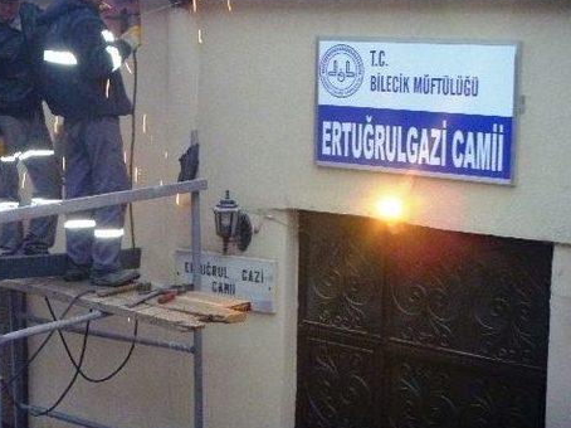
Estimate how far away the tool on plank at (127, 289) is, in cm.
712.9
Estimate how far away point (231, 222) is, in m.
7.738
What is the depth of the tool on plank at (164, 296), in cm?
703.1
